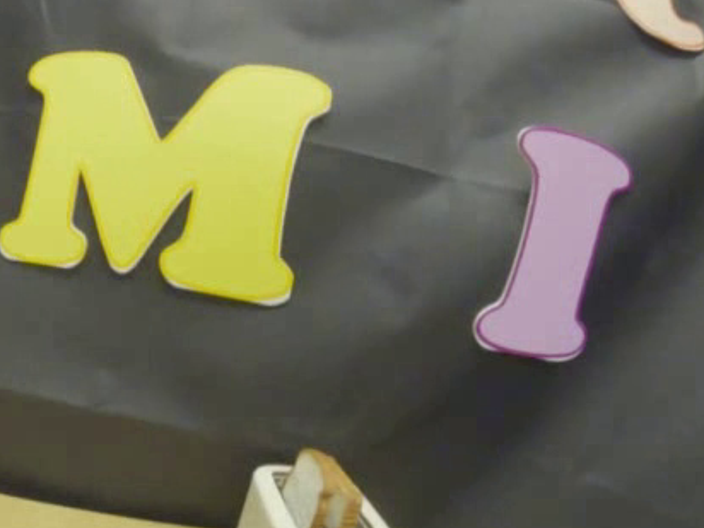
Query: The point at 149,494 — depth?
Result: 64.5 centimeters.
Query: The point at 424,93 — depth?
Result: 69.3 centimeters.
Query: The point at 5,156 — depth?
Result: 61.8 centimeters.
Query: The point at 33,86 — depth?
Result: 62.4 centimeters.
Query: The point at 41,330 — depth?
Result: 61.1 centimeters.
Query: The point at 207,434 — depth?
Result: 64.8 centimeters.
